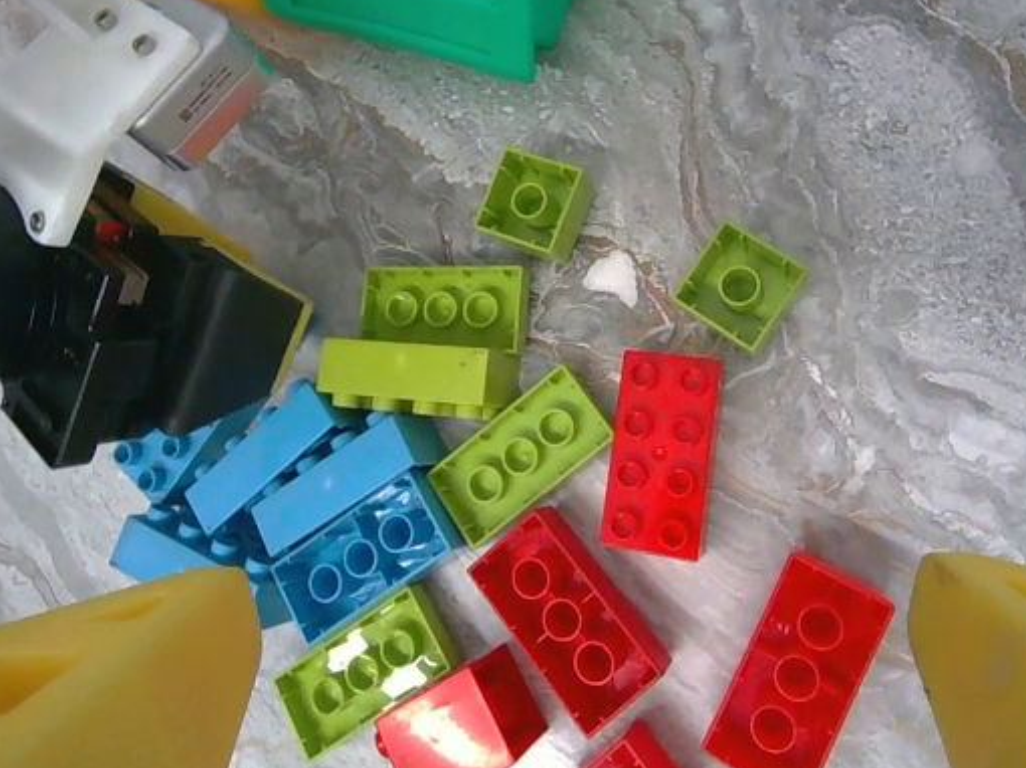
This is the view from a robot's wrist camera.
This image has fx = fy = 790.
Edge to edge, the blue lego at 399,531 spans 32 mm.
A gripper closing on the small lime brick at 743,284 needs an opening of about 32 mm.
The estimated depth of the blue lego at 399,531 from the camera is 273 mm.
